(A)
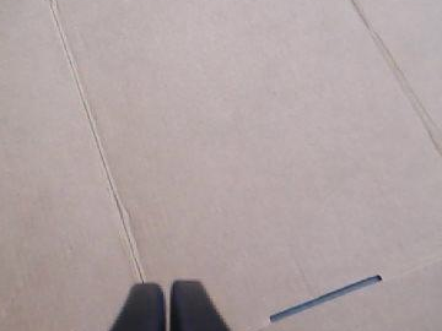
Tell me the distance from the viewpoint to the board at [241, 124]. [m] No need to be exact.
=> 0.35
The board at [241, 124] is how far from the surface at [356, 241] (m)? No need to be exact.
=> 0.09
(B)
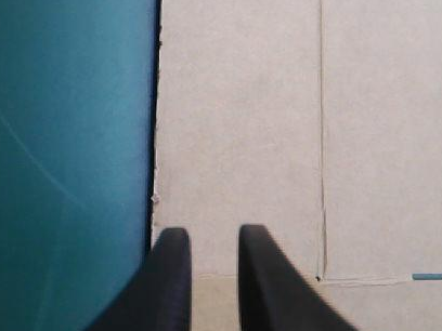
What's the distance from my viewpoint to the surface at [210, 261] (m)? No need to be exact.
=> 0.30
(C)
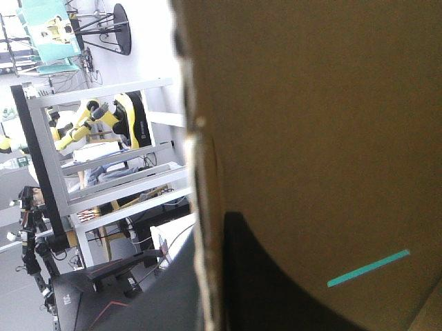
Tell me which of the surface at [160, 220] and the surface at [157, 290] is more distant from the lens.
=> surface at [160, 220]
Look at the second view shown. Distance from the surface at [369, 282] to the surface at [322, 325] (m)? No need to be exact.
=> 0.26
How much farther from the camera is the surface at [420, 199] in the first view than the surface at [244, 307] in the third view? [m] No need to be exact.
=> 0.26
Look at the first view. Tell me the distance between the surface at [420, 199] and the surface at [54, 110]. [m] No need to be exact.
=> 0.21
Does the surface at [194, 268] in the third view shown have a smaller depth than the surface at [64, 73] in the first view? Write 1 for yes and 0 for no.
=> 1
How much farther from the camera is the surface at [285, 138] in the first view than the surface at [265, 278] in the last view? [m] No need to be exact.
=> 0.27
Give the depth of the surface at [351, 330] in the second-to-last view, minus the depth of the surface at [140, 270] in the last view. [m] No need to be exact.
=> -1.49
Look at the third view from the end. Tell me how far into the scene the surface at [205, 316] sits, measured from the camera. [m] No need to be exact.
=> 0.10
